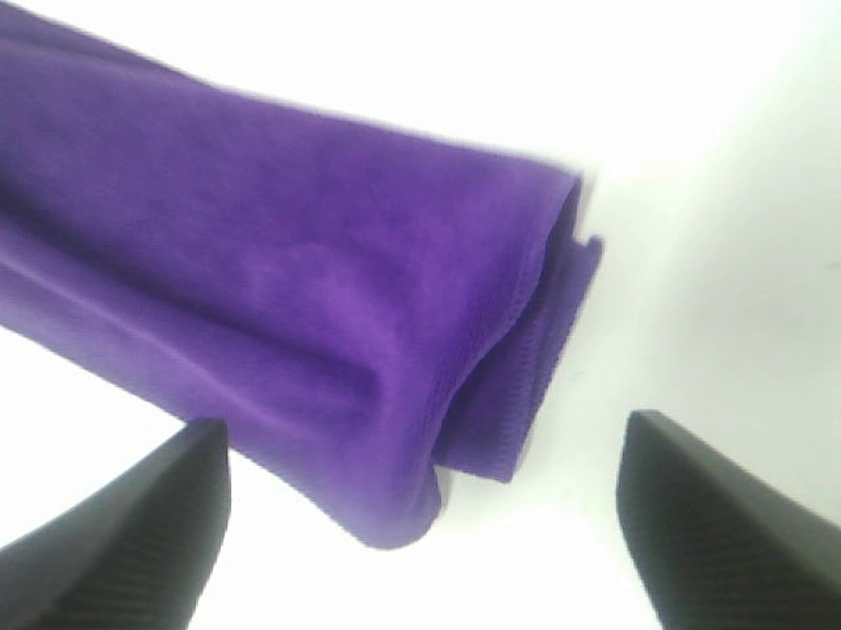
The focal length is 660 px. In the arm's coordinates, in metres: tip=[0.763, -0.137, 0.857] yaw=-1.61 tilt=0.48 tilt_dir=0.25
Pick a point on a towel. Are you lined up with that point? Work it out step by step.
Towel: at (358, 292)
Where the gripper would land: (456, 413)
Gap right in the image ≈ -0.034 m
Gap up in the image ≈ 0.041 m
Image right, in the arm's axes = (cos(yaw), sin(yaw)) = (cos(-1.61), sin(-1.61)) = (-0.039, -0.999)
Image up, in the arm's axes = (-sin(yaw), cos(yaw)) = (0.999, -0.039)
Move = gap right × image right + gap up × image up = -0.034 × (-0.039, -0.999) + 0.041 × (0.999, -0.039) = (0.042, 0.032) m
New position = tip + move = (0.763, -0.137) + (0.042, 0.032) = (0.805, -0.105) m
Length of the move = √(0.042² + 0.032²) = 0.053 m
Lined up (within 0.02 m)? 0.053 ≥ 0.02, so no
